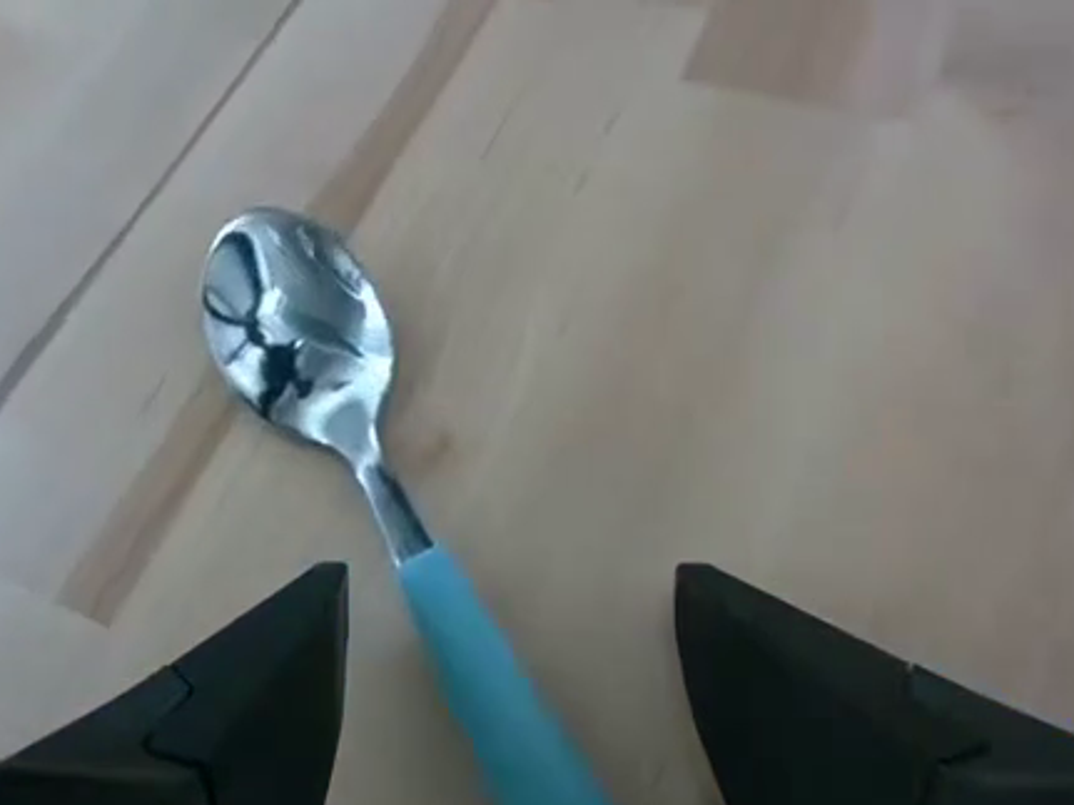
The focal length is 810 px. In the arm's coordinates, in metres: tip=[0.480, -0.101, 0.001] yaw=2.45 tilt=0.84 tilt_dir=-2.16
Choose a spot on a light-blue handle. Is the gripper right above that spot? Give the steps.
Light-blue handle: at (507, 746)
Going straight down, the gripper lands at: (516, 607)
Gap right in the picture ≈ -0.002 m
Gap up in the picture ≈ -0.018 m
Picture right, in the arm's axes = (cos(yaw), sin(yaw)) = (cos(2.45), sin(2.45)) = (-0.770, 0.638)
Picture up, in the arm's axes = (-sin(yaw), cos(yaw)) = (-0.638, -0.770)
Move = gap right · picture right + gap up · picture up = -0.002 · (-0.770, 0.638) + (-0.018) · (-0.638, -0.770) = (0.013, 0.013) m
Goal = tip + move = (0.480, -0.101) + (0.013, 0.013) = (0.493, -0.088) m
Distance to move = √(0.013² + 0.013²) = 0.018 m
Lined up (within 0.02 m)? 0.018 < 0.02, so yes
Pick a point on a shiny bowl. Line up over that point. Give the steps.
Shiny bowl: at (290, 325)
Going straight down, the gripper lands at: (516, 607)
Gap right in the picture ≈ -0.034 m
Gap up in the picture ≈ 0.044 m
Picture right, in the arm's axes = (cos(yaw), sin(yaw)) = (cos(2.45), sin(2.45)) = (-0.770, 0.638)
Picture up, in the arm's axes = (-sin(yaw), cos(yaw)) = (-0.638, -0.770)
Move = gap right · picture right + gap up · picture up = -0.034 · (-0.770, 0.638) + 0.044 · (-0.638, -0.770) = (-0.002, -0.056) m
Goal = tip + move = (0.480, -0.101) + (-0.002, -0.056) = (0.478, -0.157) m
Distance to move = √((-0.002)² + (-0.056)²) = 0.056 m
Lined up before the move (within 0.02 m)? 0.056 ≥ 0.02, so no
